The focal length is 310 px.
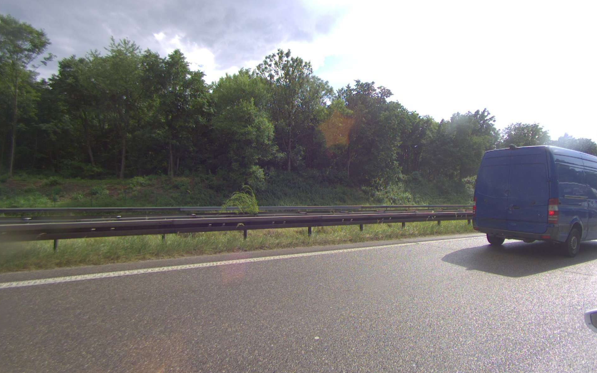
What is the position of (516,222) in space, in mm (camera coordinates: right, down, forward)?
(4982, 803, 7043)

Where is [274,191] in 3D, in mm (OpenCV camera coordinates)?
(-2827, 564, 36343)

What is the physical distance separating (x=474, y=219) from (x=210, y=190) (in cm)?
2898

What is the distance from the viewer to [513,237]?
23.8 ft

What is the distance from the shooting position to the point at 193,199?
31452 millimetres

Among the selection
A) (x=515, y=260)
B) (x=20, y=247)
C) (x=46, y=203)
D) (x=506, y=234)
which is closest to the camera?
(x=20, y=247)

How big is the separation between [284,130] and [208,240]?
38.7m

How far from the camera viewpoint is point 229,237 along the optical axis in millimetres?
7410

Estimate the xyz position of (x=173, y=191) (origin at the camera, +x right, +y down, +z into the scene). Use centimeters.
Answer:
(-1294, 49, 3208)

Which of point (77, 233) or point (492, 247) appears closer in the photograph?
point (77, 233)

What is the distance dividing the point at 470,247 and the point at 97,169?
147 feet

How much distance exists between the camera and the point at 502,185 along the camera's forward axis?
7325 millimetres

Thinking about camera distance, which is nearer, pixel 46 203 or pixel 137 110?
pixel 46 203

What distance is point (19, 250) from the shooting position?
5.74 metres

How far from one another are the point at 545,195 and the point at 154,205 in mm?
26276

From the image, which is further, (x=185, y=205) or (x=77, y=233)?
(x=185, y=205)

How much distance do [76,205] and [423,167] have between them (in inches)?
2543

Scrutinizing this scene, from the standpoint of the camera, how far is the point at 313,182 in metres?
41.2

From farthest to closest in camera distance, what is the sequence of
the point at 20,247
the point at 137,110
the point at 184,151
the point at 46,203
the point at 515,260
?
the point at 137,110 → the point at 184,151 → the point at 46,203 → the point at 515,260 → the point at 20,247

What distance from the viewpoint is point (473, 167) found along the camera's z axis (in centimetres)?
797

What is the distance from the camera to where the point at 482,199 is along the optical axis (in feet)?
25.2

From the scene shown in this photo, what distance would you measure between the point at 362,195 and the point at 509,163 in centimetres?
3543

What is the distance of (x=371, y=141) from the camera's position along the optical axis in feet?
148
